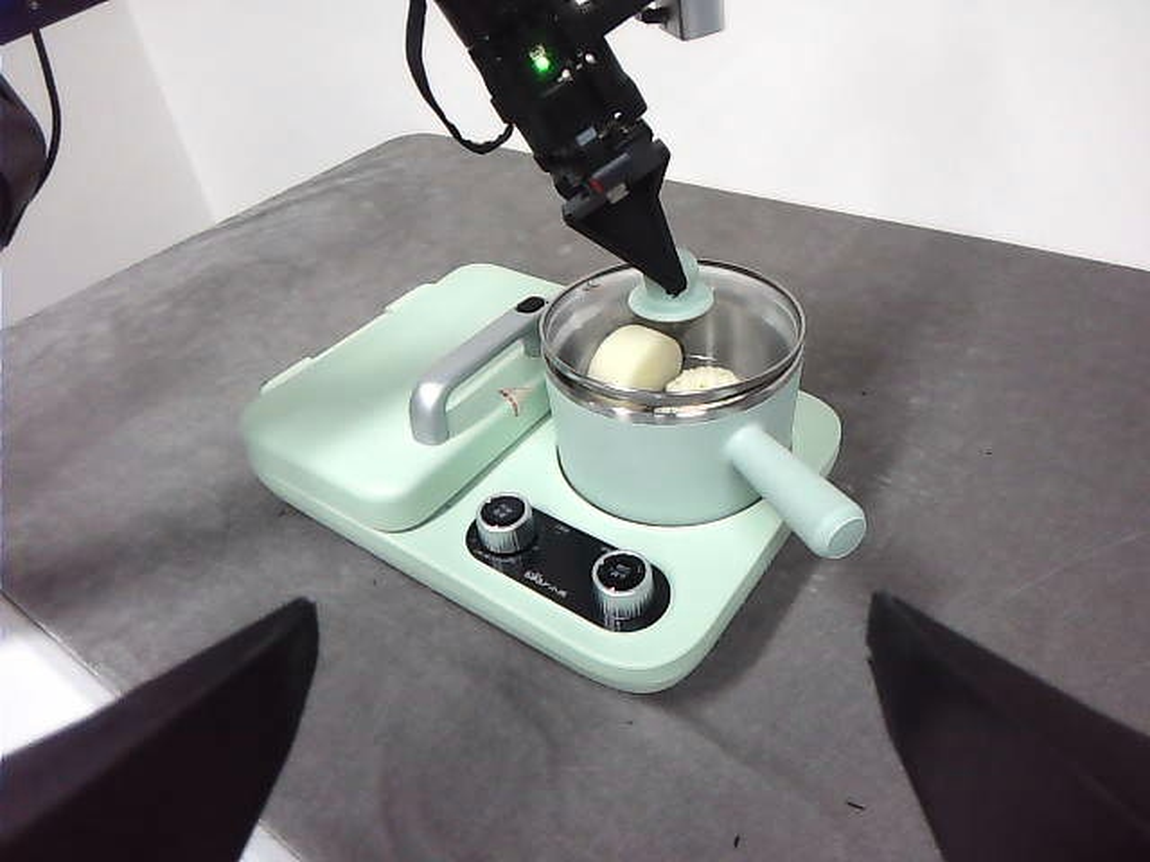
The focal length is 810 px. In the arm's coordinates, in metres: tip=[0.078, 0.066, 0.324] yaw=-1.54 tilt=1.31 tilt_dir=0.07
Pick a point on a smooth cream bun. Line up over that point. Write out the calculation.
Smooth cream bun: pixel (633, 356)
Spot straight below the gripper: below the image
Offset right in the image: about 0.006 m
Offset up in the image: about 0.343 m
Image right, in the arm's axes = (cos(yaw), sin(yaw)) = (cos(-1.54), sin(-1.54)) = (0.031, -1.000)
Image up, in the arm's axes = (-sin(yaw), cos(yaw)) = (1.000, 0.031)
Move = offset right * image right + offset up * image up = 0.006 * (0.031, -1.000) + 0.343 * (1.000, 0.031) = (0.343, 0.005) m
Goal = tip + move = (0.078, 0.066) + (0.343, 0.005) = (0.421, 0.071) m
Distance to move = sqrt(0.343^2 + 0.005^2) = 0.343 m
Already lined up (within 0.02 m)? 0.343 >= 0.02, so no
